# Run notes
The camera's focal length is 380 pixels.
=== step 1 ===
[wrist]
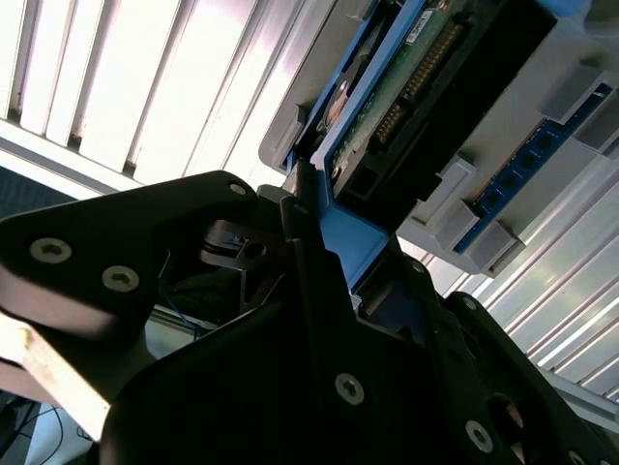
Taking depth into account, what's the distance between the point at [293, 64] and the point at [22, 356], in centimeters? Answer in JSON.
{"estimate_cm": 22.0}
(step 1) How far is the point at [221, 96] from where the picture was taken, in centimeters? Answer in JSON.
{"estimate_cm": 25.3}
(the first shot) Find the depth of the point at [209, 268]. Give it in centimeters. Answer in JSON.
{"estimate_cm": 10.4}
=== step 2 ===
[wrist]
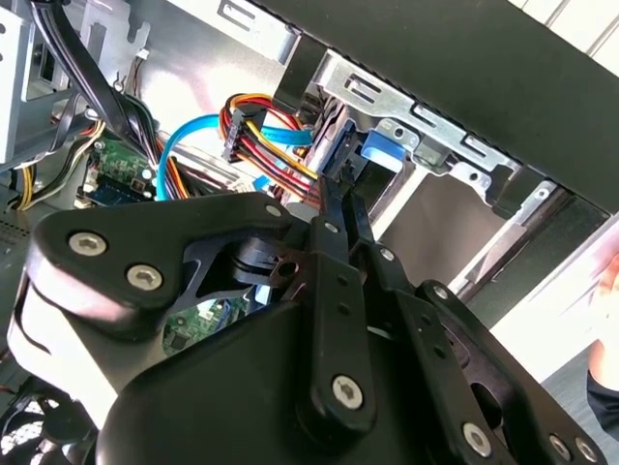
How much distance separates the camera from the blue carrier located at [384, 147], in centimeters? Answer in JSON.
{"estimate_cm": 14.7}
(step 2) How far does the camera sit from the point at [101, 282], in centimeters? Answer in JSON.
{"estimate_cm": 6.6}
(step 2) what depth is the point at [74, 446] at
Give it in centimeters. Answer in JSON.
{"estimate_cm": 32.3}
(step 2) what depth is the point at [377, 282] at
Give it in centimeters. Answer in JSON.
{"estimate_cm": 11.1}
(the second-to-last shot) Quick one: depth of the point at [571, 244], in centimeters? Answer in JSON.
{"estimate_cm": 31.1}
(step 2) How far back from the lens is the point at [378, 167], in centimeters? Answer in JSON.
{"estimate_cm": 16.0}
